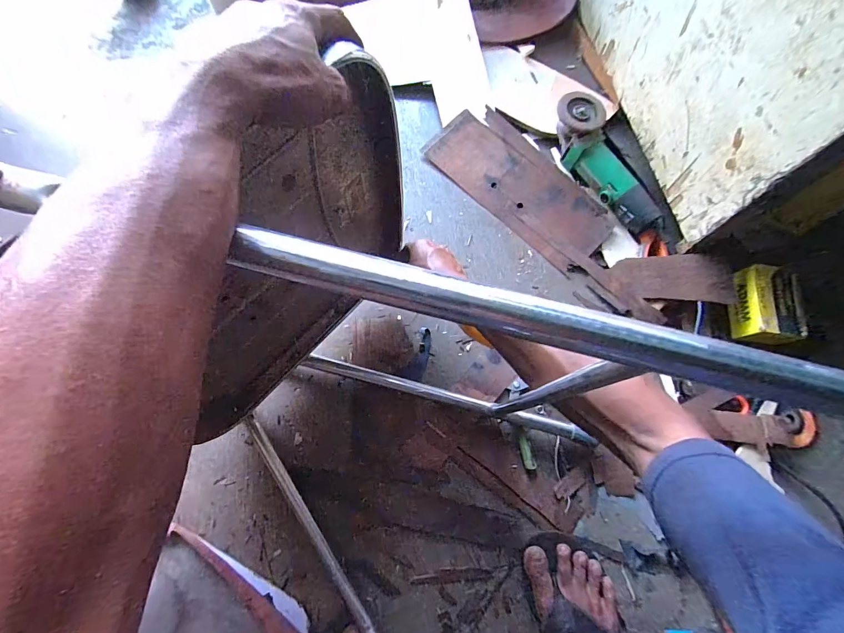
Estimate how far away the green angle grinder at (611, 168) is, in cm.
67.1
